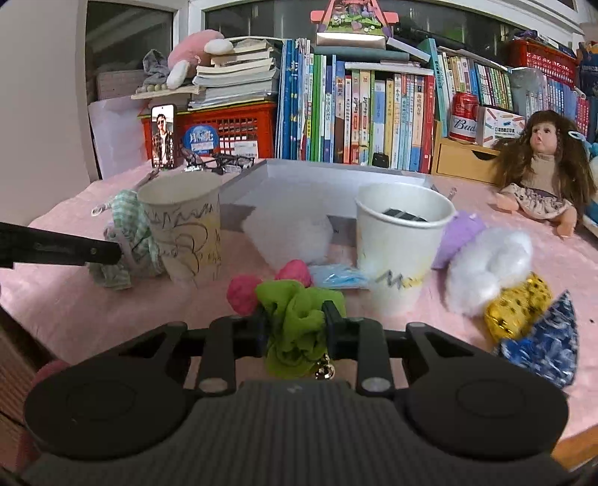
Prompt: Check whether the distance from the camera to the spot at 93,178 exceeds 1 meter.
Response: Nope.

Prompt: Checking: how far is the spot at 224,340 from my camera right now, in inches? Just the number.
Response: 3.1

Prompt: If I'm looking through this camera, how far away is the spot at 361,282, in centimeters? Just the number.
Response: 20.6

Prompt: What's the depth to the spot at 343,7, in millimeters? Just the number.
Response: 509

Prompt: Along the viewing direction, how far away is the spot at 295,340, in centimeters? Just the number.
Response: 11.7

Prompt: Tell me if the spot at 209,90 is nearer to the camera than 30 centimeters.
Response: Nope.

